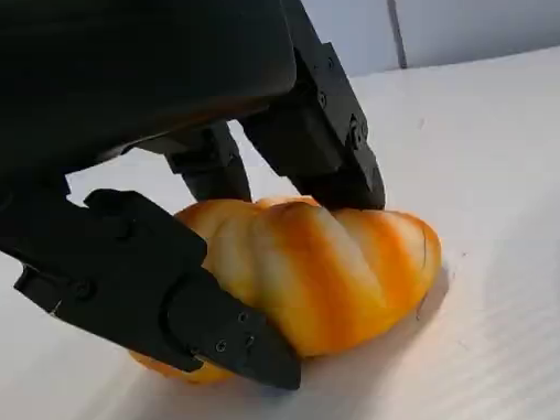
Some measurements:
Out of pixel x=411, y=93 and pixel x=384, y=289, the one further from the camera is pixel x=411, y=93.
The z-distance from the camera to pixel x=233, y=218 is 5.5 inches.
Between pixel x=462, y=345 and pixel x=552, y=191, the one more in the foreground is pixel x=462, y=345.
